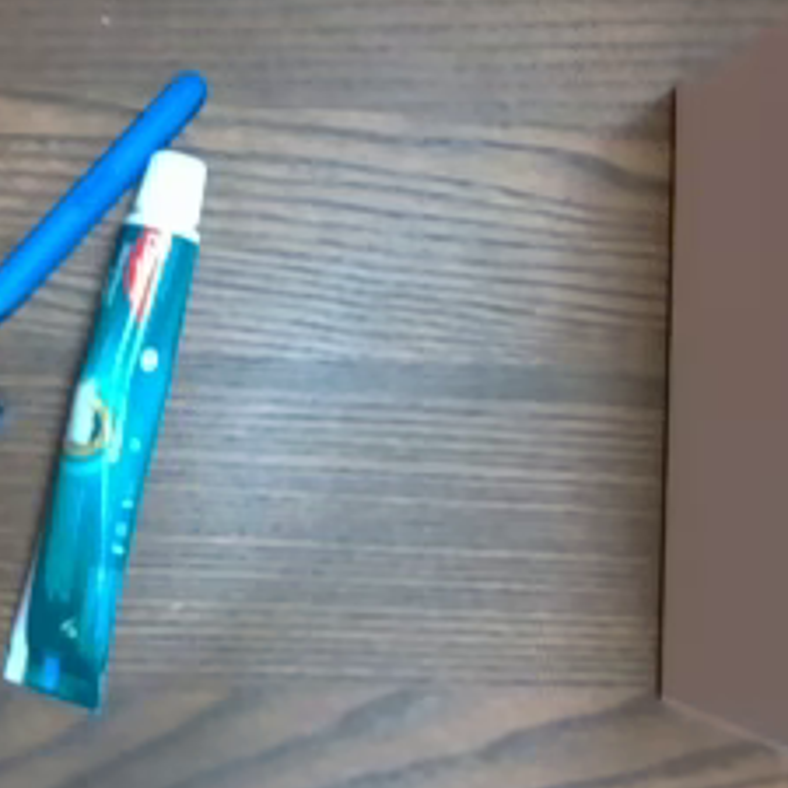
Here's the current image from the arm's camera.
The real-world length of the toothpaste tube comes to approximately 144 mm.
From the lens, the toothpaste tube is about 285 mm away.
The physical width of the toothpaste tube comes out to 23 mm.
